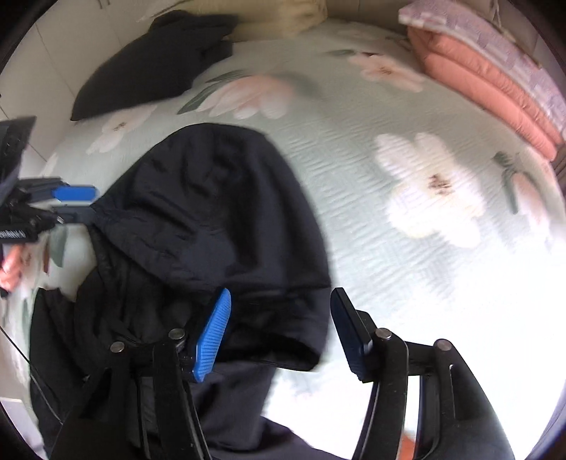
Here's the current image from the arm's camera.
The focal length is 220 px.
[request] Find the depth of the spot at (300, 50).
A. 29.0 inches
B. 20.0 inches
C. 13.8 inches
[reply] B
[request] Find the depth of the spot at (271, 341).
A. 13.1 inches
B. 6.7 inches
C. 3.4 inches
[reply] B
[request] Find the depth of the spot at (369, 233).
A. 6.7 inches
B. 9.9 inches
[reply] B
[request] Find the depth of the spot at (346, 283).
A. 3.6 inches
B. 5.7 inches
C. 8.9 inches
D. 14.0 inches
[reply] C
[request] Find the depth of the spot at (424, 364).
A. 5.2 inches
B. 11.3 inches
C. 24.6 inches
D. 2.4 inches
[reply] D
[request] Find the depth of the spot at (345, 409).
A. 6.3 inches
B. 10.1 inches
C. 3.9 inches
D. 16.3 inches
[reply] A
